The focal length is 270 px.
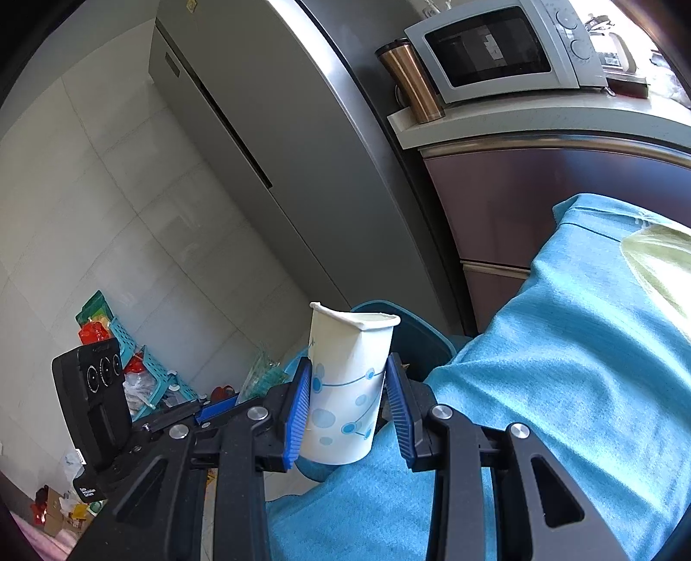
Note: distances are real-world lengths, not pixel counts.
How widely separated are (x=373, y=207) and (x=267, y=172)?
1.394 feet

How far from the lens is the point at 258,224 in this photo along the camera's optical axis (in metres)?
1.21

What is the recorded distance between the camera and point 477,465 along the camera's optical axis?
0.164 ft

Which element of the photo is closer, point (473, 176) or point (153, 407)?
point (473, 176)

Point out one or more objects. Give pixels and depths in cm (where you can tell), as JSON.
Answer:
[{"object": "blue flowered cloth", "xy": [575, 371]}, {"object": "white paper cup", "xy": [348, 389], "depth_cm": 9.8}, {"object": "bin", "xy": [423, 332], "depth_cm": 28.6}, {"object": "teal crate", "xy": [143, 371], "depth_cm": 85.7}]

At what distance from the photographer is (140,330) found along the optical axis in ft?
3.29

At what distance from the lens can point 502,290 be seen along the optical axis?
2.089ft

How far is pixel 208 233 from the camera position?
116.0 centimetres

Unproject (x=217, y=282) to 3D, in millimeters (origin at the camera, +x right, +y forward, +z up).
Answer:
(-659, 1236, 84)

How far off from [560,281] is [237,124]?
2.974ft

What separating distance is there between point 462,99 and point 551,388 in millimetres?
683

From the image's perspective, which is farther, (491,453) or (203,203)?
(203,203)

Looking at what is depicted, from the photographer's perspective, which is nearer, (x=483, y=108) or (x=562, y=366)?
(x=562, y=366)

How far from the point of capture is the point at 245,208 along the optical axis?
1158mm

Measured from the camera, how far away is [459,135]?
0.41 m

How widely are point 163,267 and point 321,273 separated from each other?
78.1 cm

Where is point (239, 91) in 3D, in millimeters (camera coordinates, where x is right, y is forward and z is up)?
(-304, 526, 584)

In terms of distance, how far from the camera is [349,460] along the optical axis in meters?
0.11
